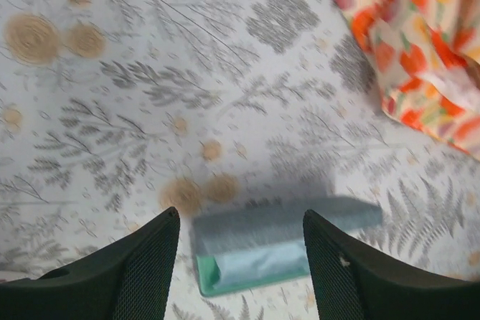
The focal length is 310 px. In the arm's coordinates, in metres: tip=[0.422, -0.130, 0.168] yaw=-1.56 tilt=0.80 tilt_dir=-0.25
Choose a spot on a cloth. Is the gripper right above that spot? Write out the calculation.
Cloth: pixel (457, 54)
Where the gripper would land: (201, 178)
Gap right in the picture ≈ 0.249 m
Gap up in the picture ≈ 0.123 m
Picture right, in the arm's axes = (cos(yaw), sin(yaw)) = (cos(-1.56), sin(-1.56)) = (0.011, -1.000)
Picture up, in the arm's axes = (-sin(yaw), cos(yaw)) = (1.000, 0.011)
Move = gap right · picture right + gap up · picture up = 0.249 · (0.011, -1.000) + 0.123 · (1.000, 0.011) = (0.126, -0.248) m
Goal = tip + move = (0.422, -0.130) + (0.126, -0.248) = (0.548, -0.378) m
Length of the move = √(0.126² + (-0.248)²) = 0.278 m
Lined up (within 0.02 m)? 0.278 ≥ 0.02, so no
